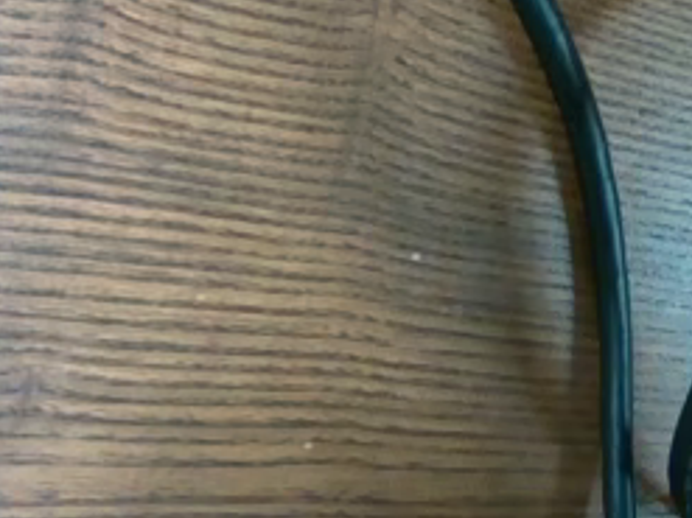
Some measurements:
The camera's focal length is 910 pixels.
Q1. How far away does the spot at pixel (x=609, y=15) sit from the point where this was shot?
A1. 0.137 m

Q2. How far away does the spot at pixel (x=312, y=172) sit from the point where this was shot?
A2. 0.132 m

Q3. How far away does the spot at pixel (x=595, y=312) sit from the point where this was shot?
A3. 0.149 m

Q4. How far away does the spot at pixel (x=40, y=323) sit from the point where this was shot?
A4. 0.129 m

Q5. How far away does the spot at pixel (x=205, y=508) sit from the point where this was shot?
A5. 0.140 m

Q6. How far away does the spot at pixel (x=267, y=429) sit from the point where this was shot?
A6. 0.140 m

